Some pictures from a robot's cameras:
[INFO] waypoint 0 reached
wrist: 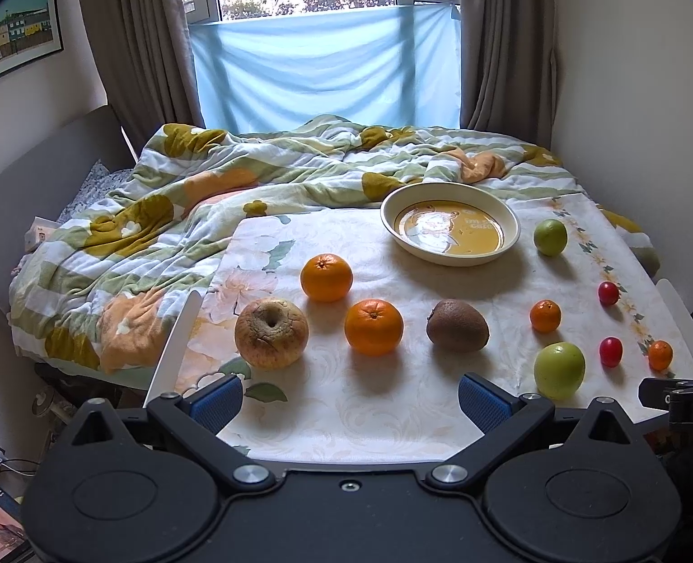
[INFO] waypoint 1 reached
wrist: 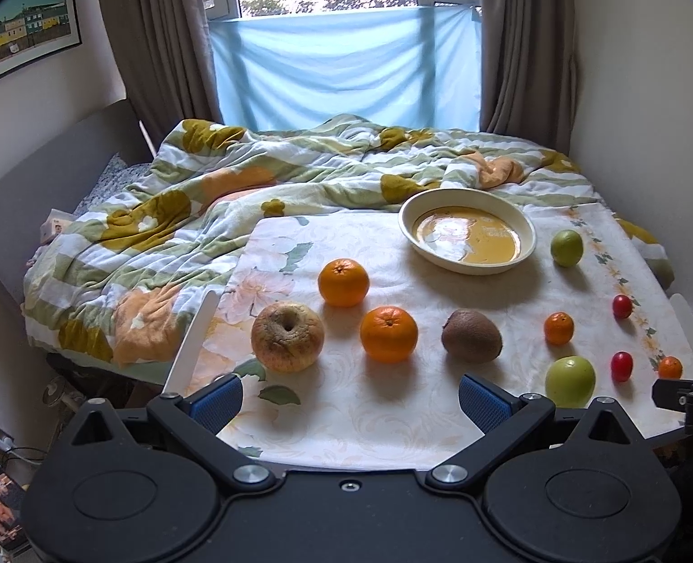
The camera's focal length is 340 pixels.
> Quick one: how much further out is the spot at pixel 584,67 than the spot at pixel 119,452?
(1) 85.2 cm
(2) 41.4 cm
1
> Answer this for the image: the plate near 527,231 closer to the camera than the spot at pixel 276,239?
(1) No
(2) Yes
2
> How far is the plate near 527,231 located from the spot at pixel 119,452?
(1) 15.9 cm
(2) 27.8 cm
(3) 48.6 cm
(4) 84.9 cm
3
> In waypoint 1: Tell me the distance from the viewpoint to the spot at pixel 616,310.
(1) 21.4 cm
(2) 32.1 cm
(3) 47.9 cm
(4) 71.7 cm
2
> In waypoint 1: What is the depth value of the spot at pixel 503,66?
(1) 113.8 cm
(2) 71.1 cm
1
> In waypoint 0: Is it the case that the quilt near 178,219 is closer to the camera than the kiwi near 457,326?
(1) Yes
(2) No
2
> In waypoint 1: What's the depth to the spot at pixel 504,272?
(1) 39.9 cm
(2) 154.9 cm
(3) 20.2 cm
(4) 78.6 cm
1
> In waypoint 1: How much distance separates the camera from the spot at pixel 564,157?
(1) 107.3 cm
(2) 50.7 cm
1
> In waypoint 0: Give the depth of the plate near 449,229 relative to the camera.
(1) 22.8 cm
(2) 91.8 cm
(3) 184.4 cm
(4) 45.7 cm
4
